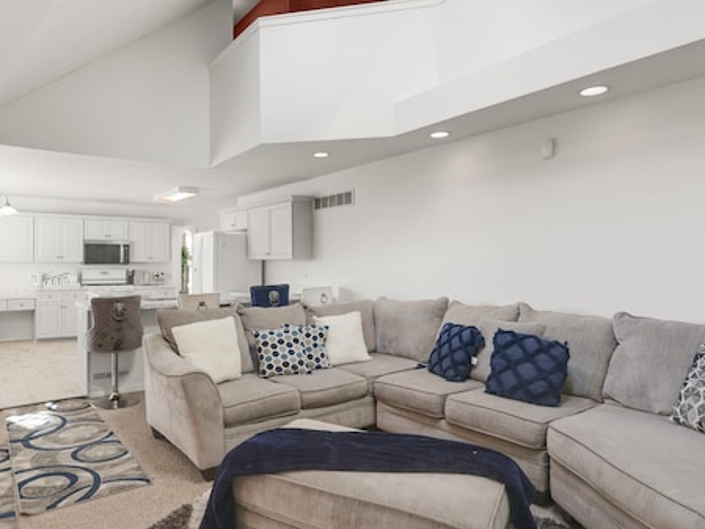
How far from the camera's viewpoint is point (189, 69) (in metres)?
5.16

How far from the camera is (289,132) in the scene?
13.5 feet

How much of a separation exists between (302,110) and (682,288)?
9.56ft

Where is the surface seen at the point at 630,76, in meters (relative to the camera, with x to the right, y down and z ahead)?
(1.51, -1.04, 2.88)

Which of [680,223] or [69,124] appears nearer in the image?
[680,223]

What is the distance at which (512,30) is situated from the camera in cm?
334

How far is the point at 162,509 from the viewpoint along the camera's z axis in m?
2.46

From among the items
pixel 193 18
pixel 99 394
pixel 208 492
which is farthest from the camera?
pixel 193 18

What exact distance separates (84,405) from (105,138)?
2.57 m

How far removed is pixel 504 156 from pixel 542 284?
105cm

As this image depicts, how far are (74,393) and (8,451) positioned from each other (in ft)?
4.74

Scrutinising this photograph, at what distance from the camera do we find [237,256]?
22.2 feet

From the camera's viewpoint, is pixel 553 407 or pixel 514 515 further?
pixel 553 407

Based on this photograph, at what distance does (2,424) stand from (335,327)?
108 inches

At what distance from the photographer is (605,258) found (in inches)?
135

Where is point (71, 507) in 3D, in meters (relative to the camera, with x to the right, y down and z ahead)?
(-1.48, 1.28, 2.42)

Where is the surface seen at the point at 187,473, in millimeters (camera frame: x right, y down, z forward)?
(-1018, 1282, 2911)

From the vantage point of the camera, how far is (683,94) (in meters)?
3.07

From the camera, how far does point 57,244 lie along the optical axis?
26.2 ft

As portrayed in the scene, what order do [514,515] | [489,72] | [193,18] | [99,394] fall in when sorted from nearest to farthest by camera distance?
[514,515] < [489,72] < [99,394] < [193,18]

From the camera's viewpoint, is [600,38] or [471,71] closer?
[600,38]

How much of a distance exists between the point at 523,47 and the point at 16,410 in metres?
4.84

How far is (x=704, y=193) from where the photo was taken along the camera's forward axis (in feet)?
9.87
